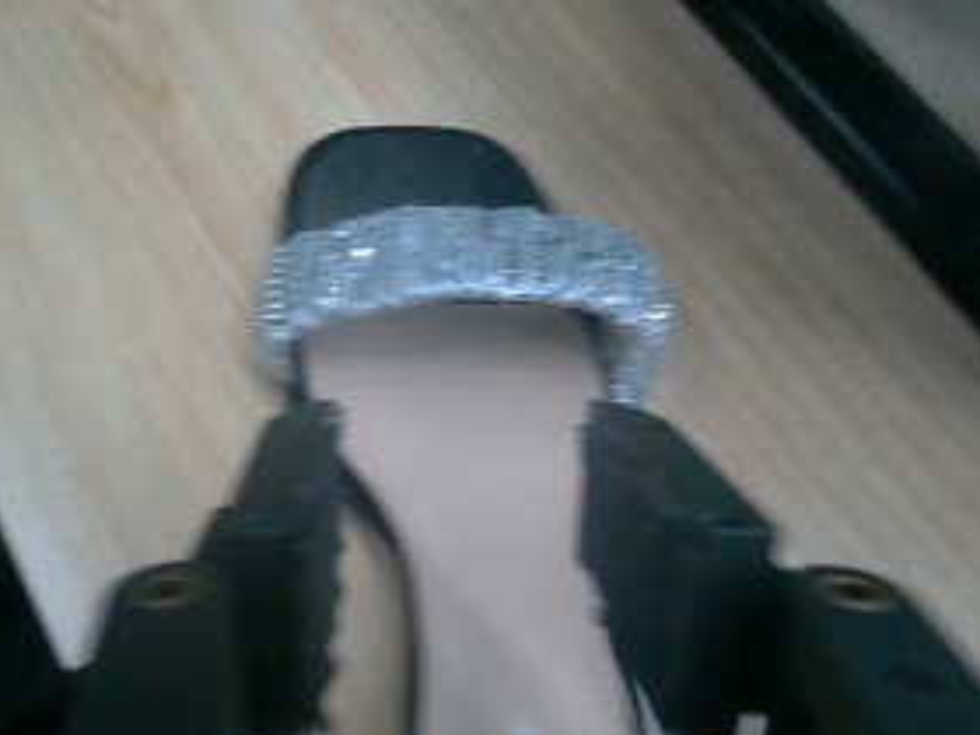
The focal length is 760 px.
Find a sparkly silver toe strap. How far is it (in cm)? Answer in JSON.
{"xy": [400, 257], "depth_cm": 17.8}
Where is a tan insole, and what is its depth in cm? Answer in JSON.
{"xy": [463, 383], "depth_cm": 21.0}
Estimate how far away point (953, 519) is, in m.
0.200
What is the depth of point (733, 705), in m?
0.076
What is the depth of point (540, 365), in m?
0.211
